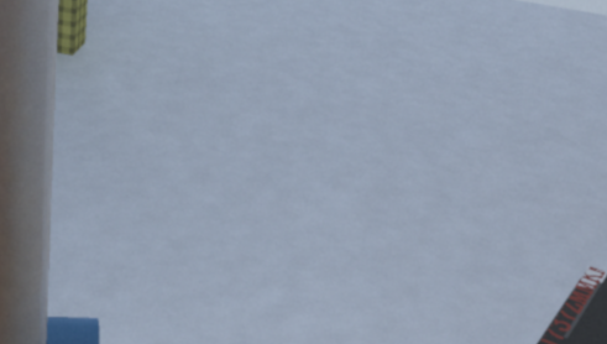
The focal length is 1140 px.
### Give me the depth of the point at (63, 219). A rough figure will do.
2.6 meters

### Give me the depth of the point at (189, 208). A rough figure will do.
2.7 meters

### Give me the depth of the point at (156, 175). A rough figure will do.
2.9 meters

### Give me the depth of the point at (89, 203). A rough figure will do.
2.7 meters

